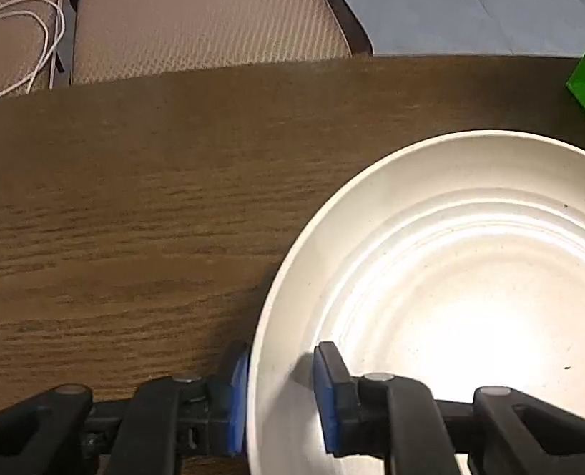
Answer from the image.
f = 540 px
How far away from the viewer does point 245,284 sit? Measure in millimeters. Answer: 236 millimeters
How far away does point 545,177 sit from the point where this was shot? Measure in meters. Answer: 0.200 meters
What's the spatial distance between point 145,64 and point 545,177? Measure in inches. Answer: 23.2 inches
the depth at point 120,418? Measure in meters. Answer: 0.092 meters
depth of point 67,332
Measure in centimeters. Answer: 21.9 centimeters
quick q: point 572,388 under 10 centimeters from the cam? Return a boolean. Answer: false
